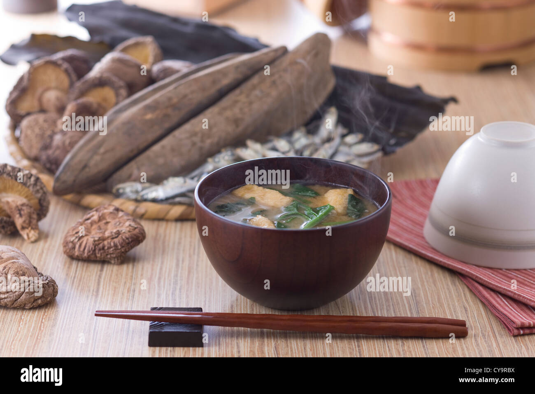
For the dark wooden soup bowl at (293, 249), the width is 10.6 cm.
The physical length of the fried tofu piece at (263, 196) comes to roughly 3.8 cm.
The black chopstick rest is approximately 3.1 cm in width.
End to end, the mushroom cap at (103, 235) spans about 5.5 cm.
